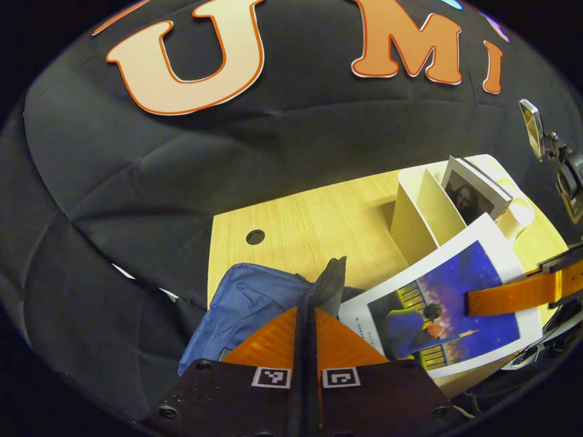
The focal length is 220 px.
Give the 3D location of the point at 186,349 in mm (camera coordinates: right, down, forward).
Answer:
(-189, 262, 275)

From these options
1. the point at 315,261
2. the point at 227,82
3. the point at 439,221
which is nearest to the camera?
the point at 227,82

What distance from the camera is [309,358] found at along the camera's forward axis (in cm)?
7.8

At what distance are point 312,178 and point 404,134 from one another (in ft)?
1.064

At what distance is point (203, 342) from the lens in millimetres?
287

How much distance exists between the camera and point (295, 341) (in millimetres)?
94

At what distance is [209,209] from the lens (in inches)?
25.45

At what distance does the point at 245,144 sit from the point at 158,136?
0.691 feet

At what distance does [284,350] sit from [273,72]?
45.4 centimetres

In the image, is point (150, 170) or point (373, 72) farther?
point (150, 170)

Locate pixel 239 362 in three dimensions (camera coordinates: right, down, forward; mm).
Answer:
(-24, 73, 73)

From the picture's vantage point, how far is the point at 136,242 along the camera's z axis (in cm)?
54.4

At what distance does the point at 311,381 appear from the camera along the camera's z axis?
0.201 ft

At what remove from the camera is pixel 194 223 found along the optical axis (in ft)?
2.153

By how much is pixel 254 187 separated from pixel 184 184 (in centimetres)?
20.8

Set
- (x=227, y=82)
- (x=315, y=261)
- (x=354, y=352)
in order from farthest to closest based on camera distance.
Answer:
(x=315, y=261), (x=227, y=82), (x=354, y=352)

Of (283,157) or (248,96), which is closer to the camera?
(248,96)

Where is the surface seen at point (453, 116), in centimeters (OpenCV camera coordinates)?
(49.6, -36.3, 44.1)

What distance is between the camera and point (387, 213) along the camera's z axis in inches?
22.37

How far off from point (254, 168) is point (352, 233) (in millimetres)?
328

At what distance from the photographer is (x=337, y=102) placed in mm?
400

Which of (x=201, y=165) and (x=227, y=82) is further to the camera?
(x=201, y=165)

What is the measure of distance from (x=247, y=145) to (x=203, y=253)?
19.51 inches
